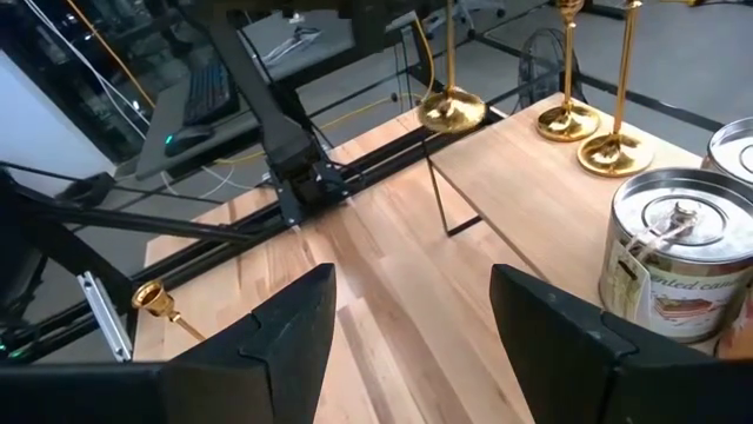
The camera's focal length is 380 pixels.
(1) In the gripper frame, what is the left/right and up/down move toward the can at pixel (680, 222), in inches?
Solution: Right by 6.2 in, down by 1.0 in
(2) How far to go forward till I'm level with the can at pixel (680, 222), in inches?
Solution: 4.0 in
